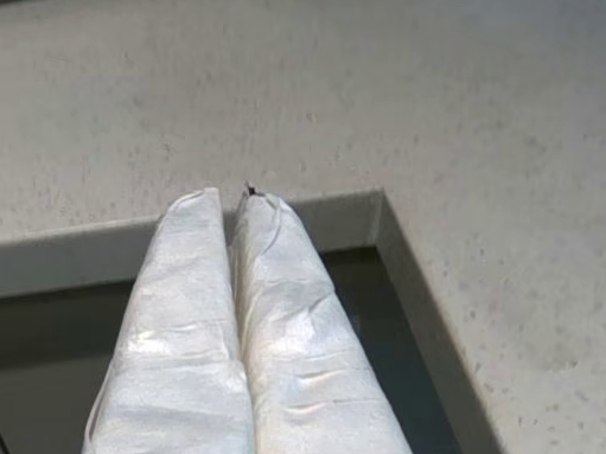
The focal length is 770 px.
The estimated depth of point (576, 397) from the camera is 29.4cm.
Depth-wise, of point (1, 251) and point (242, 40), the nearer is point (1, 251).
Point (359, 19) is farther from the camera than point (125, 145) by 7.3cm.
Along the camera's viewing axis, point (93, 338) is 37.6cm out.
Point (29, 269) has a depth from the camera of 32.6cm.
